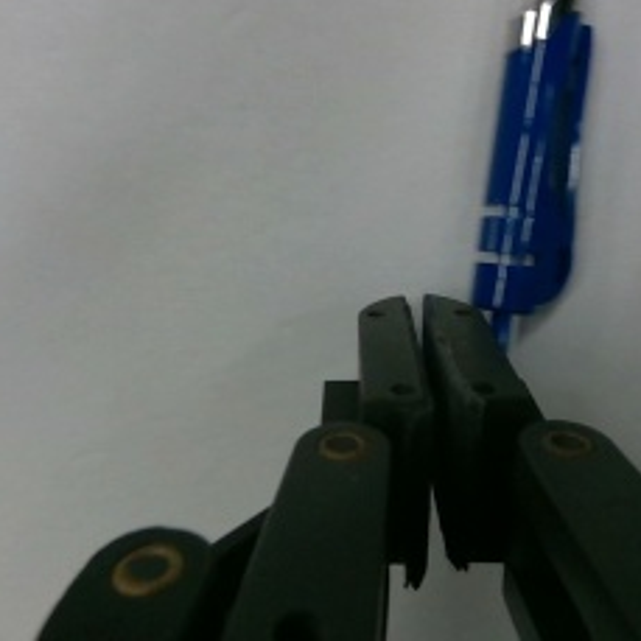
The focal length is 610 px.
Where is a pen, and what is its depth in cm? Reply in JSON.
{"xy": [530, 191], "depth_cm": 10.5}
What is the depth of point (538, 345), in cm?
11.1
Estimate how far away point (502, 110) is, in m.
0.107
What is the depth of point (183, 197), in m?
0.120
